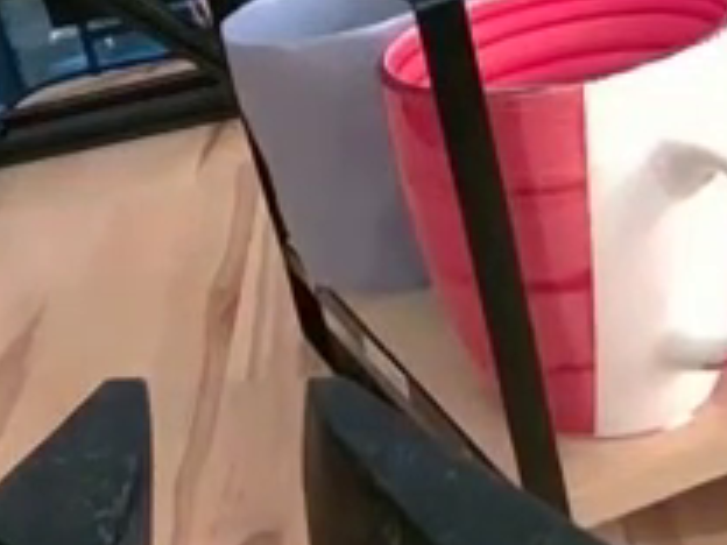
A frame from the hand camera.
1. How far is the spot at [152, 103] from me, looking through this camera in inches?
31.3 inches
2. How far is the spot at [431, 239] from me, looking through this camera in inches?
11.8 inches
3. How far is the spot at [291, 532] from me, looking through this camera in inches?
14.9 inches
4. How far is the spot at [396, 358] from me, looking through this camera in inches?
15.1 inches
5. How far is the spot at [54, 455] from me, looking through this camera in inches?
3.3 inches
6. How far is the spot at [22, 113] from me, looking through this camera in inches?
32.4 inches
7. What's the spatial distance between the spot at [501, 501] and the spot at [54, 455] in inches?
1.3 inches
